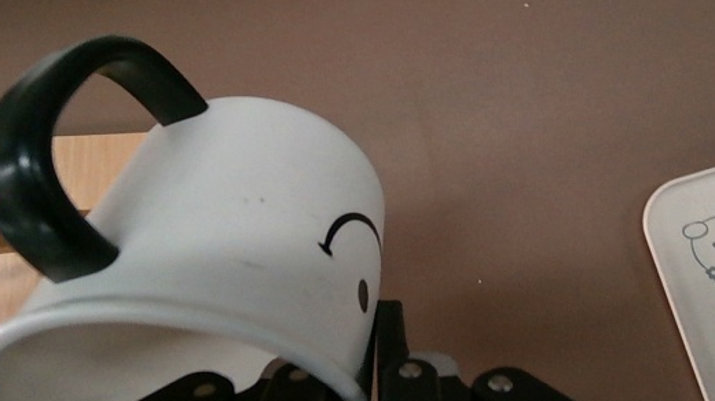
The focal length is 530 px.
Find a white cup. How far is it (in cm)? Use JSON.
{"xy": [238, 227], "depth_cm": 11.8}
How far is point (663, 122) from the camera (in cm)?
40.9
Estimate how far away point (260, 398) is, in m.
0.109
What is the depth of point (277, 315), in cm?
10.9
